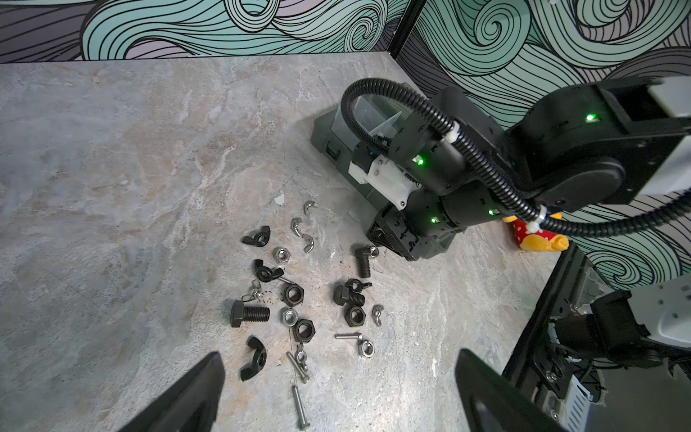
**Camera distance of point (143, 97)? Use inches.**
The depth of point (143, 97) is 14.4 inches.

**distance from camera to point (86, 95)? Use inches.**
Point (86, 95) lies at roughly 13.1 inches from the camera.

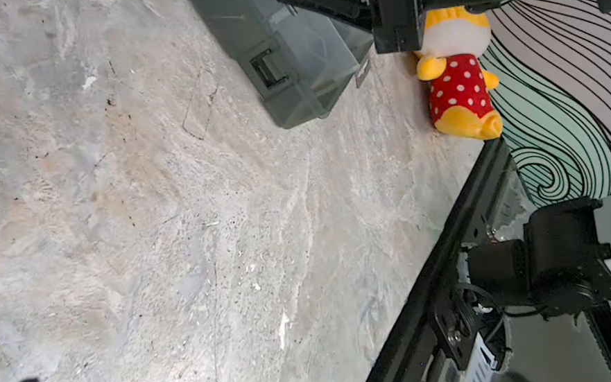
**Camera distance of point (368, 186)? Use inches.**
The depth of point (368, 186) is 18.3 inches.

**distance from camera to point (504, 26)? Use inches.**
Point (504, 26) lies at roughly 27.6 inches from the camera.

